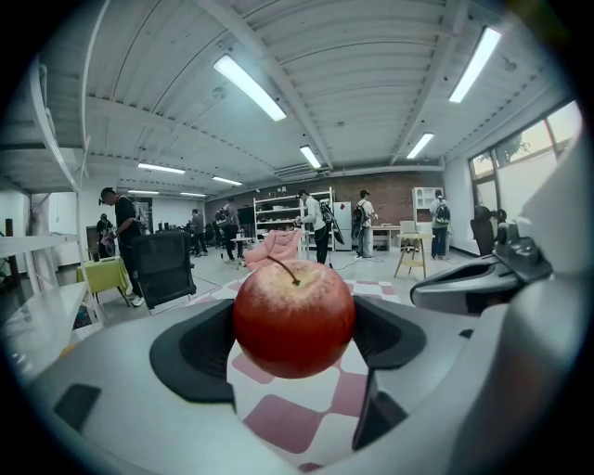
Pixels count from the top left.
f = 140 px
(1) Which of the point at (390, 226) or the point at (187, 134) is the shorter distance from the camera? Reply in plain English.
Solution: Looking at the point at (390, 226) and the point at (187, 134), the camera sits closer to the point at (187, 134).
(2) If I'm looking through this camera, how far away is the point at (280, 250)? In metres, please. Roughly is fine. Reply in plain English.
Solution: The distance between the lens and the point at (280, 250) is 2.2 m.
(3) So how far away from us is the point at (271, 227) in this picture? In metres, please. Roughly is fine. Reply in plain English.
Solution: Relative to the camera, the point at (271, 227) sits at a depth of 5.6 m.
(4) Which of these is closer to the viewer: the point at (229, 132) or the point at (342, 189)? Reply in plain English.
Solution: Measured from the camera, the closer of the point at (229, 132) and the point at (342, 189) is the point at (229, 132).
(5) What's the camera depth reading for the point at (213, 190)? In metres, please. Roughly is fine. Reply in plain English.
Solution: The camera is separated from the point at (213, 190) by 5.4 m.
